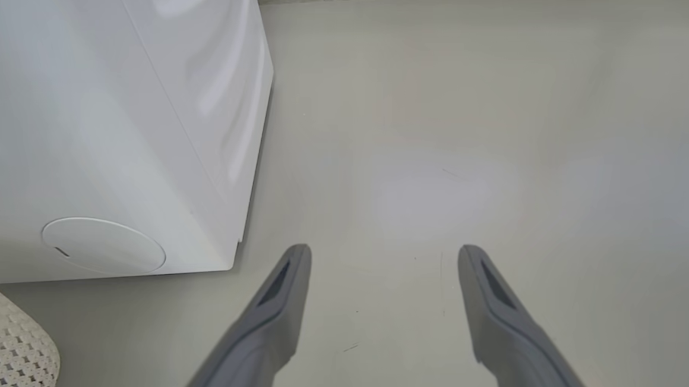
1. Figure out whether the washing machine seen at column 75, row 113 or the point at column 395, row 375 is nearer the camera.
The washing machine seen at column 75, row 113.
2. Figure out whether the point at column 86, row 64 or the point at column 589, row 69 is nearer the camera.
The point at column 86, row 64.
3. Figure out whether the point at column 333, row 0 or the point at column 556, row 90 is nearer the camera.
The point at column 556, row 90.
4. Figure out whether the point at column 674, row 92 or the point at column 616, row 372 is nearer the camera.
The point at column 616, row 372.
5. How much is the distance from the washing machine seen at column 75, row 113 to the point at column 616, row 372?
48.7 centimeters.
